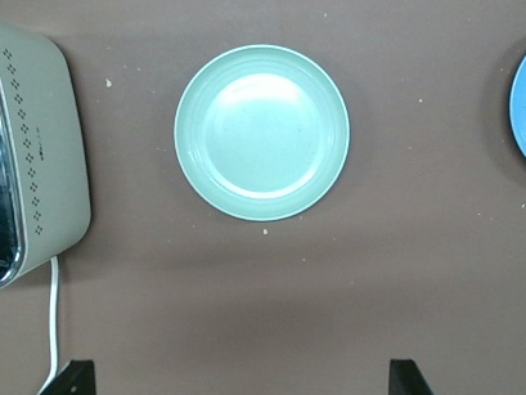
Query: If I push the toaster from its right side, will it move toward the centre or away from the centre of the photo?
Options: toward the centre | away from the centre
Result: away from the centre
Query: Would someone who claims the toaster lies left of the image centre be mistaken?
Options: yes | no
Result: no
